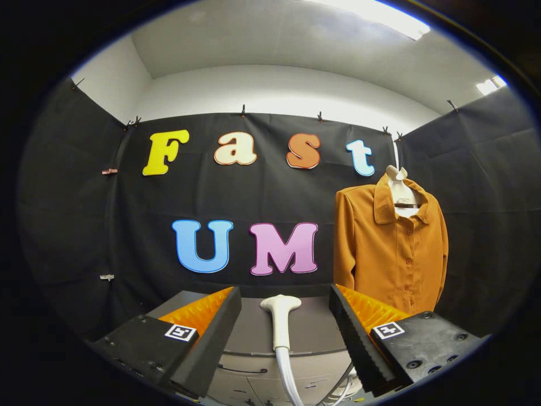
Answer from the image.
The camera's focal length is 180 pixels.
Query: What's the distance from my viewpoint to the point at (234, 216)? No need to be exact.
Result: About 94 cm
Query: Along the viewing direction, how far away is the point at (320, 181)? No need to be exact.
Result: About 104 cm
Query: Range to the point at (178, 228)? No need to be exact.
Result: About 89 cm
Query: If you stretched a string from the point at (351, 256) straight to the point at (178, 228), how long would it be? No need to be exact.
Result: About 84 cm
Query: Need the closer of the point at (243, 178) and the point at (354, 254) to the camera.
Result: The point at (354, 254)
